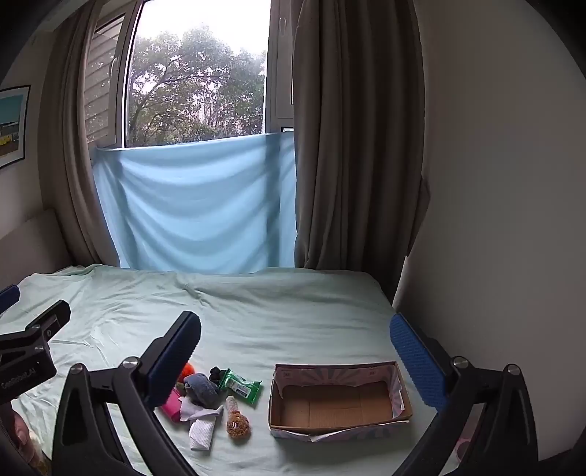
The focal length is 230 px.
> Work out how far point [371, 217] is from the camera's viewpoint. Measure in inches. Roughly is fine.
About 39 inches.
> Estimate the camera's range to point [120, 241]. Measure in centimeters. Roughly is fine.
Depth: 115 centimeters.
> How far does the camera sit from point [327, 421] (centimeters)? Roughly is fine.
I'd say 44 centimeters.
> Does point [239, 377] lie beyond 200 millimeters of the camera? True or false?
true
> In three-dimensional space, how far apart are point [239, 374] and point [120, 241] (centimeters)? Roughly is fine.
About 121 centimeters, straight-line.
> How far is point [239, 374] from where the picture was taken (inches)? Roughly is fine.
About 23 inches.
